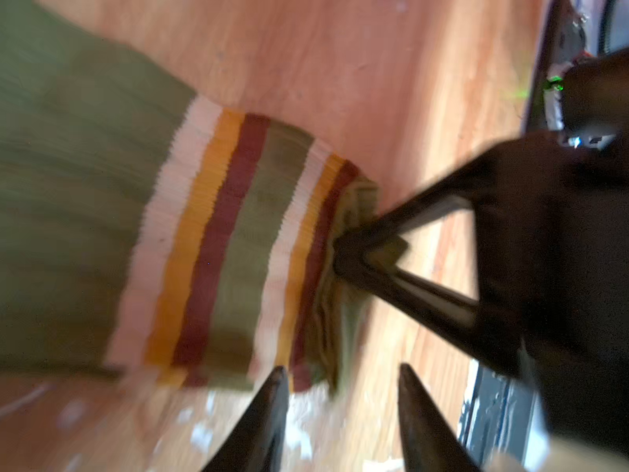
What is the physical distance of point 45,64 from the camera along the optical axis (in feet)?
0.280

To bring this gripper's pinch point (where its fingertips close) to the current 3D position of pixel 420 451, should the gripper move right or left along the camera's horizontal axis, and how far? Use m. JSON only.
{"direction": "right", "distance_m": 0.018}

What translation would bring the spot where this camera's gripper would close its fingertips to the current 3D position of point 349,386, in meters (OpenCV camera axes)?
(0.011, 0.028, 0.049)

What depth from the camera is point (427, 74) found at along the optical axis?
0.155 metres

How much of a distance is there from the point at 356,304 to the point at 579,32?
0.335 meters

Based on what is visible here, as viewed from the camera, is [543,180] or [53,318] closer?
[543,180]

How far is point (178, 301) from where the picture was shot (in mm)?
105

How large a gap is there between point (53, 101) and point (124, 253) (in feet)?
0.154

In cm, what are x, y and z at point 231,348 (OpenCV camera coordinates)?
(-3.4, 4.3, 11.5)

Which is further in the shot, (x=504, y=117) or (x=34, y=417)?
(x=504, y=117)

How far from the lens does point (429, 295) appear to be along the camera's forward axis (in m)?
0.091

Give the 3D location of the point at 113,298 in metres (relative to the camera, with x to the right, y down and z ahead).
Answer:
(-0.067, 0.019, 0.097)

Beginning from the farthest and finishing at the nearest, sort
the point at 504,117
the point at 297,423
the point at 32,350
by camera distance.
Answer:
the point at 504,117 → the point at 297,423 → the point at 32,350

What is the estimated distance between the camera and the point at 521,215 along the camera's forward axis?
0.205 ft

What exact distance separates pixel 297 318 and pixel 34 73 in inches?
4.66

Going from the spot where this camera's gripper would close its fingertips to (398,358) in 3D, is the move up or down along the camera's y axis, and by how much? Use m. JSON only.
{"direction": "down", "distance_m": 0.022}

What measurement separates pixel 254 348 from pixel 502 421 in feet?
0.812

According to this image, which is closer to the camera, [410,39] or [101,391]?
[101,391]

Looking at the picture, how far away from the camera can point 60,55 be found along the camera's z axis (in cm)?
8.6

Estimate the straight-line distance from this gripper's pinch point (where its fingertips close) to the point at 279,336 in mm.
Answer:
38

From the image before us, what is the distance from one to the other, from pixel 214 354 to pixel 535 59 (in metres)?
0.321

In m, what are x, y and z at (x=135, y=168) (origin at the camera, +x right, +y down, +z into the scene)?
(-0.061, -0.022, 0.096)

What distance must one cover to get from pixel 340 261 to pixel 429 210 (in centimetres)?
4.8

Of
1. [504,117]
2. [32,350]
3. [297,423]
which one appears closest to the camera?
[32,350]

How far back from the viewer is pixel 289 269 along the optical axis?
12.4cm

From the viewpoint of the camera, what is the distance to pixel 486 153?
70 mm

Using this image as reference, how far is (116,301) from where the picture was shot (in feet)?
0.319
